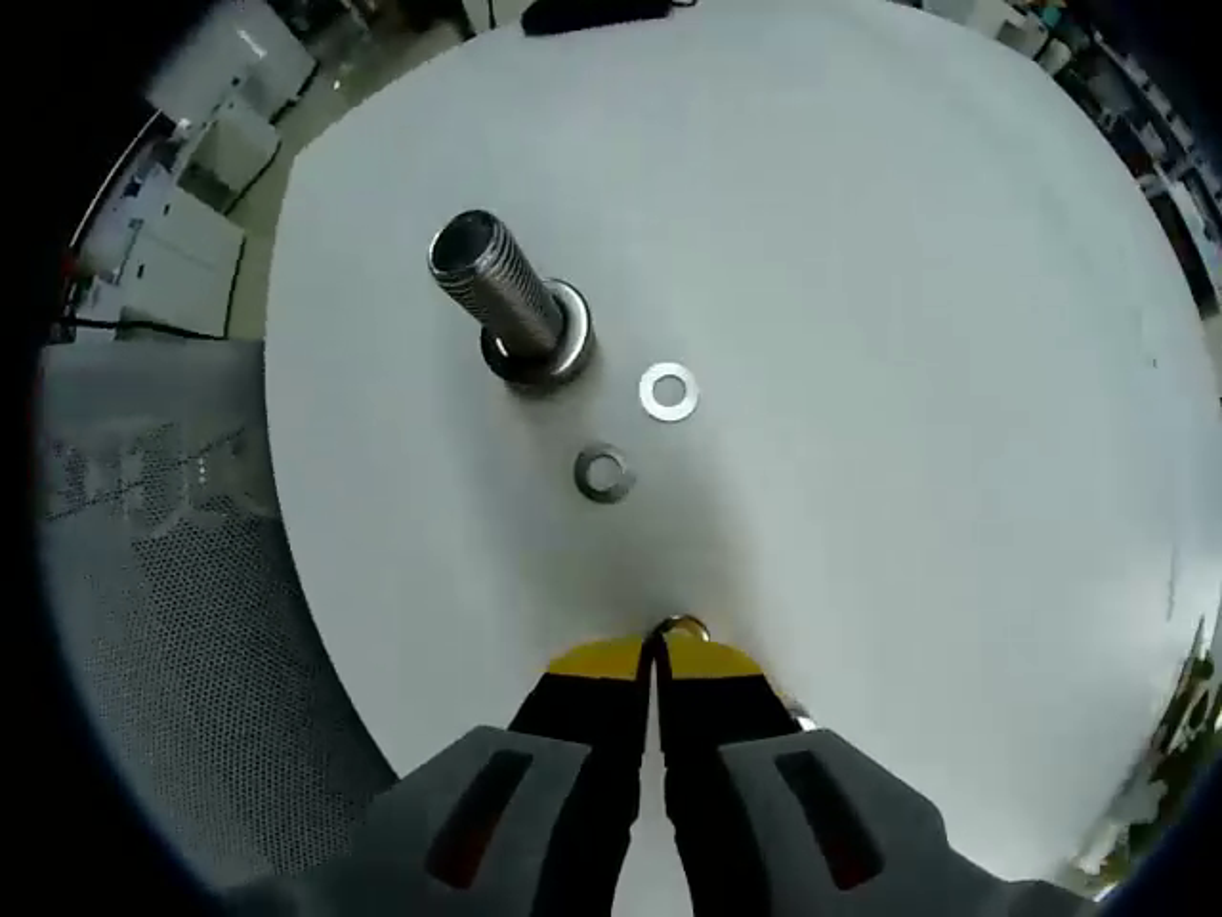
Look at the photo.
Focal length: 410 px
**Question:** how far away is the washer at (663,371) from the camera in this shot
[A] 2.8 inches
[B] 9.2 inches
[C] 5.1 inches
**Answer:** [C]

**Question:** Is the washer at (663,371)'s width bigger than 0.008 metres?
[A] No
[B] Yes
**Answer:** [B]

